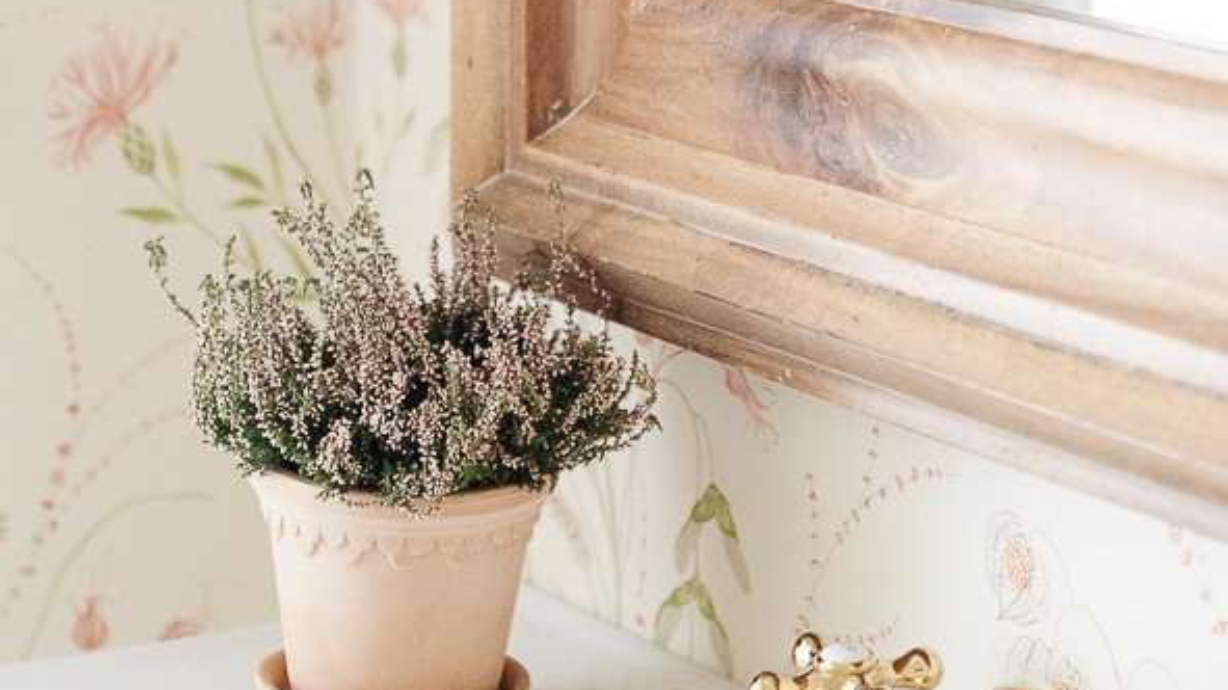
which of the terracotta flower pot and the spot at (98, 427) does the camera see from farther away
Answer: spot at (98, 427)
For the spot at (134, 115) and the spot at (564, 395), which is farther from the camera?
Answer: spot at (134, 115)
From where this photo was taken, how far away is the spot at (15, 5) (feet)?
Answer: 8.0
Distance of the terracotta flower pot at (395, 593) relative to the spot at (134, 115) (feet)?
Answer: 1.6
How far are the spot at (98, 427) and the spot at (15, 5) from each other (feet)?
Answer: 0.7
